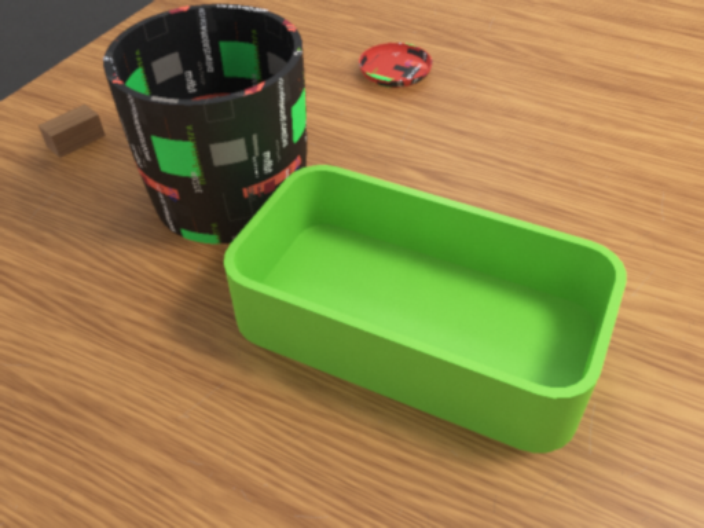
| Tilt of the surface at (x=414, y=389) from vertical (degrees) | 0 |
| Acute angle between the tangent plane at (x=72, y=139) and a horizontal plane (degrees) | 90 |
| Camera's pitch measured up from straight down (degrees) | 44 |
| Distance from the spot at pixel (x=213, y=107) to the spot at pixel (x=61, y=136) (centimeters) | 18.3 |
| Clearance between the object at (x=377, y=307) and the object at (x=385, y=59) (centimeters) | 15.6 |
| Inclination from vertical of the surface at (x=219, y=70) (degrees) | 2 |
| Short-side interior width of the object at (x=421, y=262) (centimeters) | 9.1 |
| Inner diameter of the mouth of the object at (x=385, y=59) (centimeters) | 5.6 |
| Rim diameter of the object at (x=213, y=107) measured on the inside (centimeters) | 9.9 |
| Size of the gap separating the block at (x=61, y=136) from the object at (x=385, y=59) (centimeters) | 19.8 |
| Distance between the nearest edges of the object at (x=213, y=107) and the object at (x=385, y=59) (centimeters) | 10.5 |
